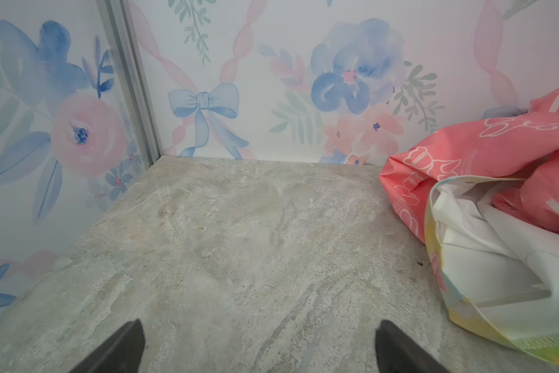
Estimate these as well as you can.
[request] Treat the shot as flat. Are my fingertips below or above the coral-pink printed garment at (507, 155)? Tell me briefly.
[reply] In the shot, the fingertips are below the coral-pink printed garment at (507, 155).
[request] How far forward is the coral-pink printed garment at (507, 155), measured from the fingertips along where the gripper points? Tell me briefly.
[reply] About 160 millimeters.
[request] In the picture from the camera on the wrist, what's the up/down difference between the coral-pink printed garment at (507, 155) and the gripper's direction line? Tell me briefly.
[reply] A correction of 14 millimeters up.
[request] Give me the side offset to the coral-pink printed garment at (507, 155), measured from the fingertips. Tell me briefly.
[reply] Best guess: 244 millimeters right.
